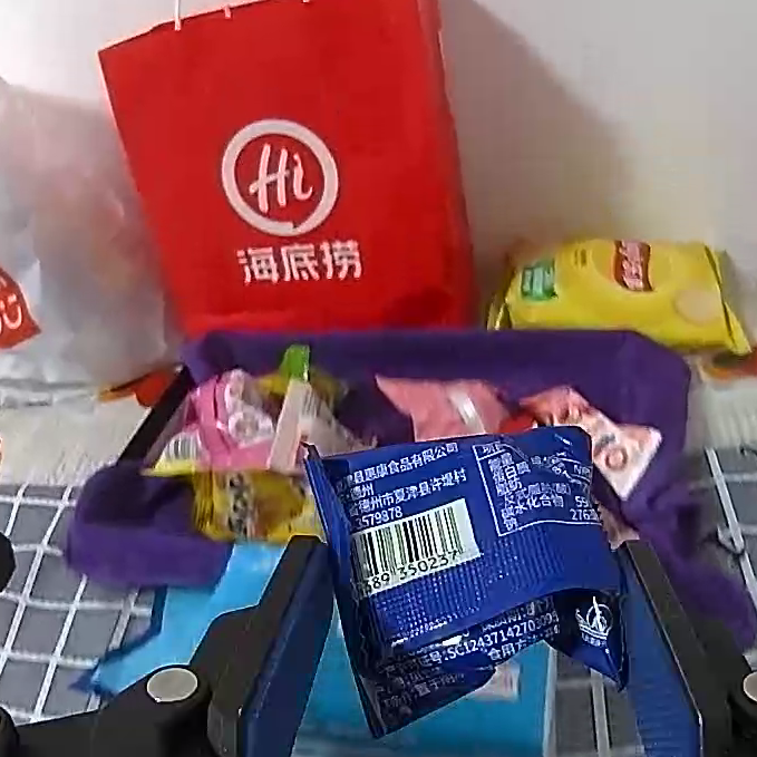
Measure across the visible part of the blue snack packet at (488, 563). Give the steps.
Actual size ≈ 4.6 cm
Edge pixels: (336, 596), (605, 539)
Size in pixels = √((605 - 336)² + (596 - 539)²) = 275 px
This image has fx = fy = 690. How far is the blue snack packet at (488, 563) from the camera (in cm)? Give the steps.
Distance from the camera = focal length × actual size / size in pixels = 690 × 4.6 / 275 = 11.5 cm
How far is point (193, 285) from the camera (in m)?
0.50
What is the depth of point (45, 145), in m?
0.44
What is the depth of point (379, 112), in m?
0.40
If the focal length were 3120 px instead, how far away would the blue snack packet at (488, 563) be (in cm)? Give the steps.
Distance from the camera = focal length × actual size / size in pixels = 3120 × 4.6 / 275 = 52.2 cm
